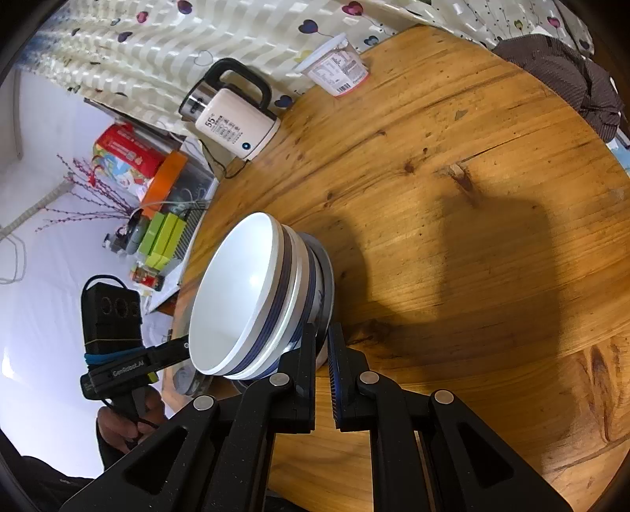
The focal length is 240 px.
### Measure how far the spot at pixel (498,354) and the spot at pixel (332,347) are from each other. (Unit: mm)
85 mm.

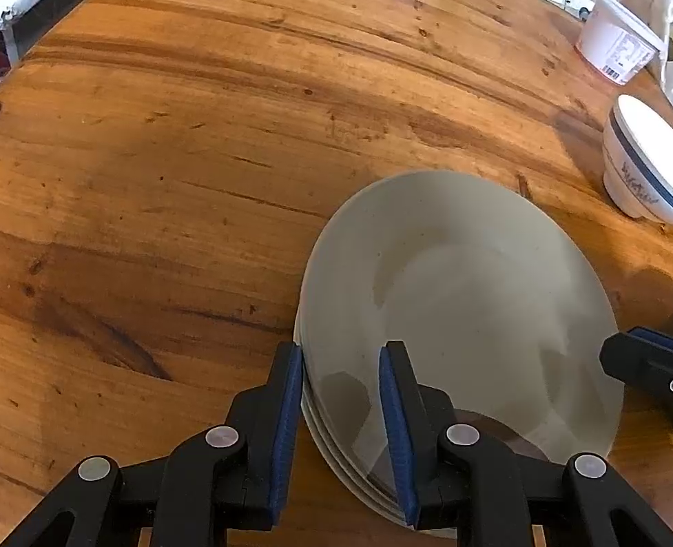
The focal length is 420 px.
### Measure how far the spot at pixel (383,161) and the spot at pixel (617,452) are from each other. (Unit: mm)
209 mm.

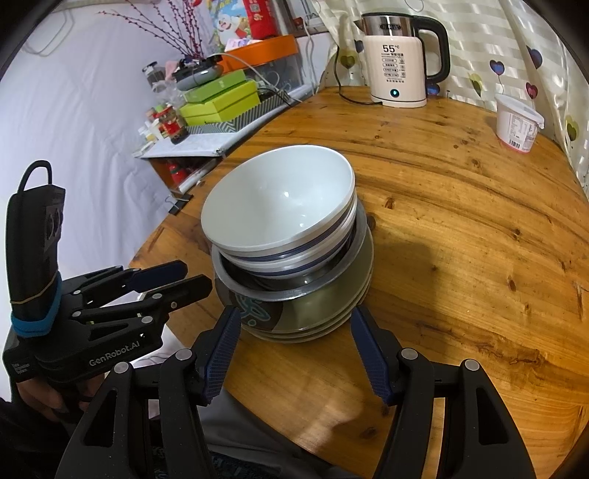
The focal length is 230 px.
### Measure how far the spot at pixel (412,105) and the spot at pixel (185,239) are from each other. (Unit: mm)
539 mm.

